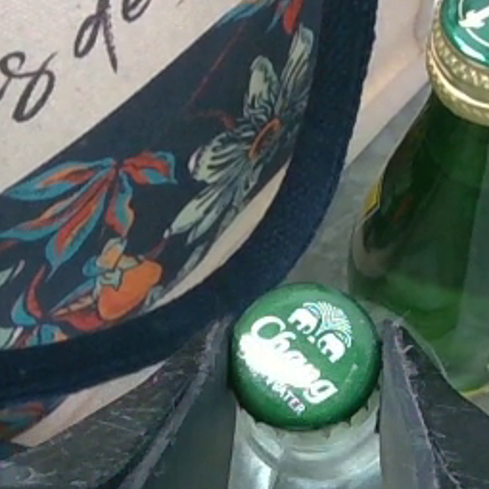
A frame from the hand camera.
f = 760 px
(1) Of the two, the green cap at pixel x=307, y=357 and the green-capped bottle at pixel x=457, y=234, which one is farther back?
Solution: green-capped bottle
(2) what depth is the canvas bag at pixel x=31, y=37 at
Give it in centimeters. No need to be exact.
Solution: 14
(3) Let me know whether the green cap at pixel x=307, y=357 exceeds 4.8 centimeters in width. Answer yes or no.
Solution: no
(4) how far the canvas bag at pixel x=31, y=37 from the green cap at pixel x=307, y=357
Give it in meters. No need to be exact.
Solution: 0.08
